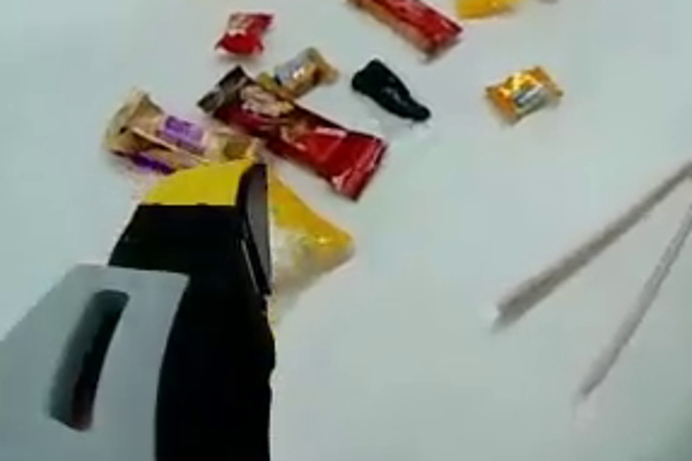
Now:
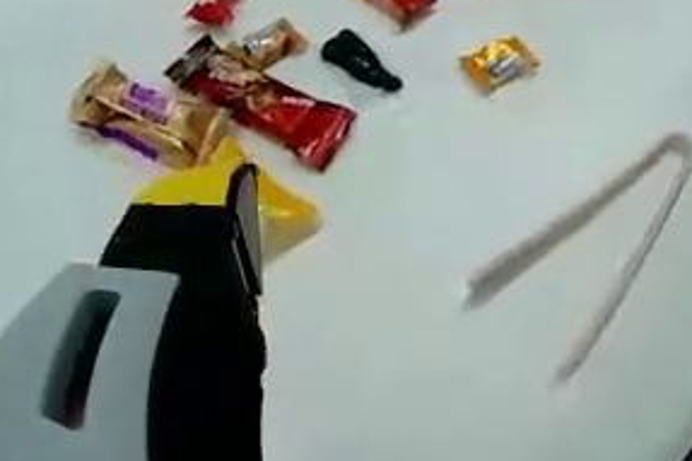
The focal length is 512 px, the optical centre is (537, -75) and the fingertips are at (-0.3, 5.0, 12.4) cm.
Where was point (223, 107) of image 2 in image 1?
[256, 137]
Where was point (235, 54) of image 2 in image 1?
[266, 85]
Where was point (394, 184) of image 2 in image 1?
[424, 212]
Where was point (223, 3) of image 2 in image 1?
[252, 34]
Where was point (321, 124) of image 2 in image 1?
[353, 154]
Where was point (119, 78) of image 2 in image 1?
[153, 110]
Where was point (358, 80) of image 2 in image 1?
[388, 111]
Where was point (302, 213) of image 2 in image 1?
[337, 241]
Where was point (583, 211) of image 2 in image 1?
[604, 238]
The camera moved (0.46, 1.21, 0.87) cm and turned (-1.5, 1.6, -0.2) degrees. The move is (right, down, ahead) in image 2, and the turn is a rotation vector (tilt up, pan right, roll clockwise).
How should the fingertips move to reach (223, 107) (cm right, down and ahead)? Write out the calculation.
Same point in image 1: (256, 137)
Lens distortion: too large to triangulate
Depth: about 19.7 cm
Right of the camera: about -14.8 cm
Down from the camera: about 8.5 cm
From the fingertips = (right, down, depth) - fingertips = (-14.8, 8.5, 19.7) - (-0.3, 5.0, 12.4) = (-14.5, 3.5, 7.3) cm
Would closing now pinch that exact spot? no
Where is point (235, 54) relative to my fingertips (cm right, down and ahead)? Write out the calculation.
Same point in image 1: (266, 85)
Lens distortion: too large to triangulate
Depth: about 22.8 cm
Right of the camera: about -15.8 cm
Down from the camera: about 6.7 cm
From the fingertips = (right, down, depth) - fingertips = (-15.8, 6.7, 22.8) - (-0.3, 5.0, 12.4) = (-15.5, 1.7, 10.4) cm
Would closing now pinch that exact spot? no
